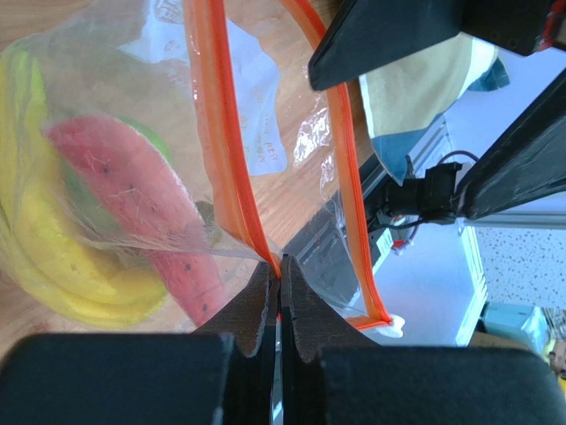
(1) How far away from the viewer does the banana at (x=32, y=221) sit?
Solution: About 0.198 m.
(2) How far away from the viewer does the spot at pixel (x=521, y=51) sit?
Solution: About 0.155 m.
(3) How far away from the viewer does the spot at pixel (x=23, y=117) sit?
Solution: About 0.199 m.
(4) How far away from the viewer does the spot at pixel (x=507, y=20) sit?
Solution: About 0.155 m.
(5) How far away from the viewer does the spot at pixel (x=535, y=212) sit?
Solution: About 0.850 m.
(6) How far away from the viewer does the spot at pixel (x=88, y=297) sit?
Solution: About 0.219 m.
